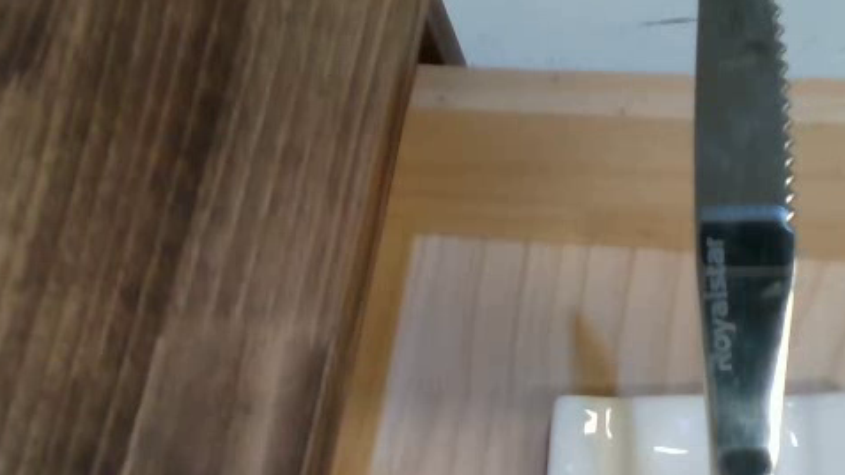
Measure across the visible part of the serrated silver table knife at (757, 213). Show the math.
Real size ~ 1.4 cm
Endpoints: (697, 216), (791, 212)
Apparent size = sqrt((791 - 697)**2 + (216 - 212)**2) = 94 px
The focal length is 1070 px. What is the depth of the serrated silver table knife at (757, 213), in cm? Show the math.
Depth = focal length * real size / apparent size = 1070 * 1.4 / 94 = 15.9 cm
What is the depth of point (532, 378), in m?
0.388
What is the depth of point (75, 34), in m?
0.332
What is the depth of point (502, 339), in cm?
39.6
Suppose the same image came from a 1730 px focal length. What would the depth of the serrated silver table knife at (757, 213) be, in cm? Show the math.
Depth = focal length * real size / apparent size = 1730 * 1.4 / 94 = 25.8 cm
